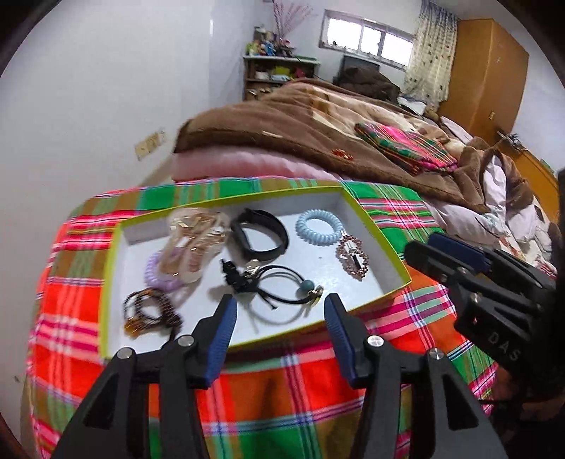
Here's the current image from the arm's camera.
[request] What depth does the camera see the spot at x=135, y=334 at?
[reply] 15.0 cm
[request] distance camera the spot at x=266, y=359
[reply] 15.7 cm
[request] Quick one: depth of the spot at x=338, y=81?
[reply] 172.3 cm
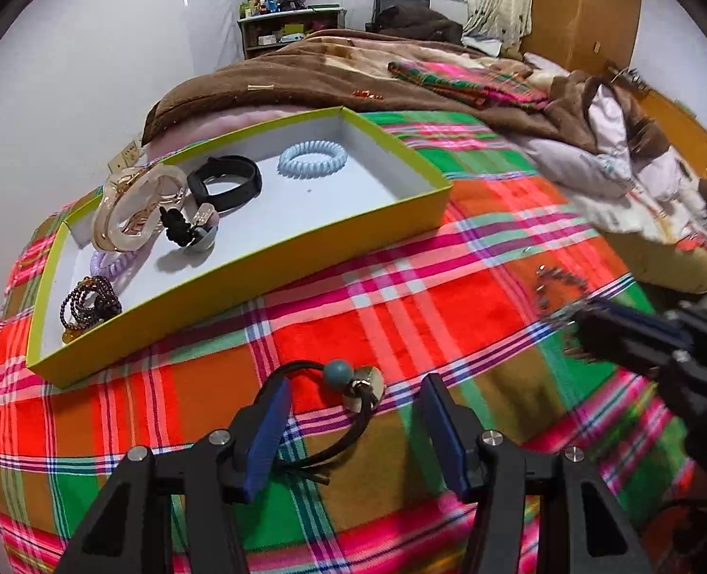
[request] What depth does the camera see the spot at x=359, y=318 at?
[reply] 14.5 cm
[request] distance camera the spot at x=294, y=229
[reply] 17.9 cm
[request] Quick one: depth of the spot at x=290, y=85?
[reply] 37.1 cm
